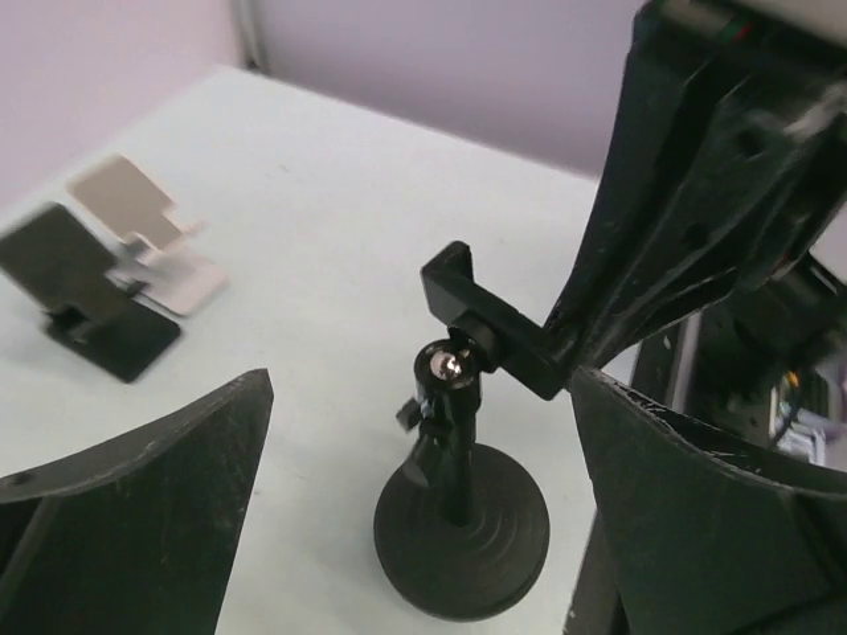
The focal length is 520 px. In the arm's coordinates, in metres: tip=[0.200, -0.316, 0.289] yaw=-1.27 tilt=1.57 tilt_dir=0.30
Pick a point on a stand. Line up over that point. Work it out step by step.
Stand: pixel (95, 316)
Going straight down, the gripper lands at: (410, 568)
Gap right in the image ≈ -0.265 m
Gap up in the image ≈ 0.194 m
Image right, in the arm's axes = (cos(yaw), sin(yaw)) = (cos(-1.27), sin(-1.27)) = (0.296, -0.955)
Image up, in the arm's axes = (-sin(yaw), cos(yaw)) = (0.955, 0.296)
Move = gap right × image right + gap up × image up = -0.265 × (0.296, -0.955) + 0.194 × (0.955, 0.296) = (0.107, 0.310) m
Target = tip + move = (0.200, -0.316) + (0.107, 0.310) = (0.307, -0.006) m
Length of the move = √(0.107² + 0.310²) = 0.328 m
Lined up to begin with (within 0.02 m)? 0.328 ≥ 0.02, so no
